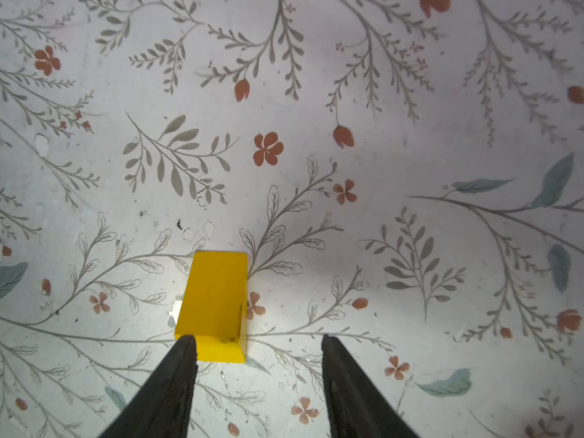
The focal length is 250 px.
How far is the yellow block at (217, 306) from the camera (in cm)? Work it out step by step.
Physical span ≈ 3.0 cm
Edge pixels: (182, 305), (245, 308)
Span in the image = √((245 − 182)² + (308 − 305)²) = 63 px
Depth = focal length × physical span ÷ span in the image = 250 × 3.0 ÷ 63 = 11.9 cm
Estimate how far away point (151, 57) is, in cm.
13.2
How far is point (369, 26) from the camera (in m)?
0.12
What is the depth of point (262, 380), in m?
0.14
